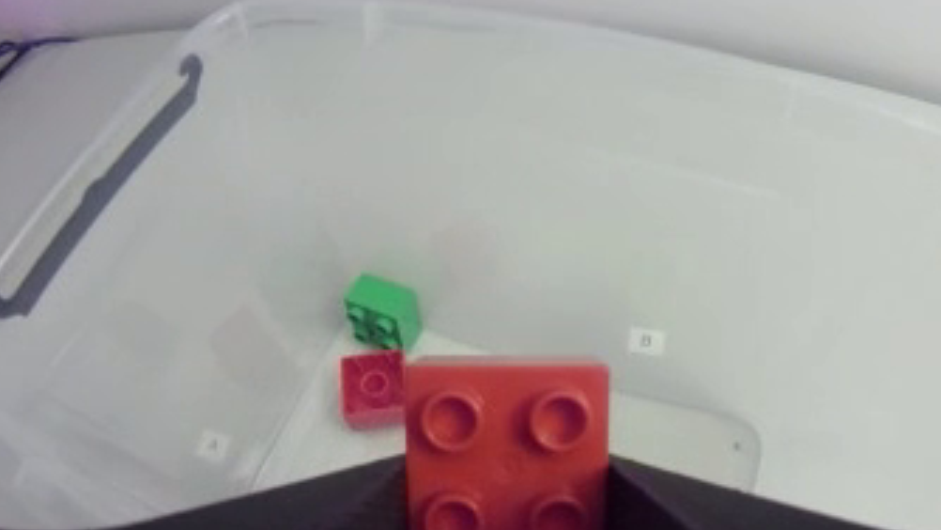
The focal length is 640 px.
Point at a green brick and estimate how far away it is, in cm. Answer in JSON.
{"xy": [378, 297], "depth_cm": 31.1}
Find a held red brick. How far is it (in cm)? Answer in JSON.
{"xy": [505, 460], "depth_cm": 9.6}
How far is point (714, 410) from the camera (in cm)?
30.4
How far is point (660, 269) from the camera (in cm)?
34.7
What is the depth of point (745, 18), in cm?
44.5
